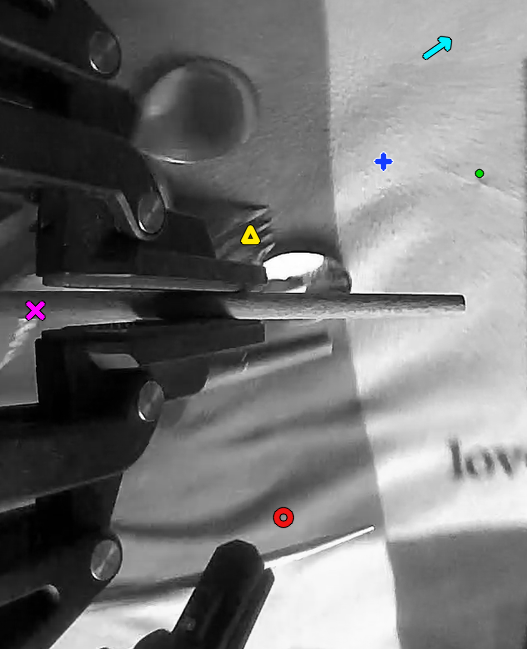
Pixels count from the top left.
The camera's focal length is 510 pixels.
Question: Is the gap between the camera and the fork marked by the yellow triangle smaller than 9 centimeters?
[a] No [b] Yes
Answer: a

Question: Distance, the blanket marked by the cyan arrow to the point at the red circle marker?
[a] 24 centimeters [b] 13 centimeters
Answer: a

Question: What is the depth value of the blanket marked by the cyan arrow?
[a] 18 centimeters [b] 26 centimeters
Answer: a

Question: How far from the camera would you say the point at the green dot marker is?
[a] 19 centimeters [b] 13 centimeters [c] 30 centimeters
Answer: a

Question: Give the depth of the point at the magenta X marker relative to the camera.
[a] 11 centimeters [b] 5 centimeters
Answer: a

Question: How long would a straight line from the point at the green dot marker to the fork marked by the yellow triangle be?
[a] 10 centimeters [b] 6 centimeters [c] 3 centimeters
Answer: a

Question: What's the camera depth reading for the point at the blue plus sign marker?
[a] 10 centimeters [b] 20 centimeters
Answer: b

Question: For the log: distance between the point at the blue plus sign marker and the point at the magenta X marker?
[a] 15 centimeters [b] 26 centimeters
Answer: a

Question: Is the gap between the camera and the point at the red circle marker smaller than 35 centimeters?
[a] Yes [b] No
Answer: a

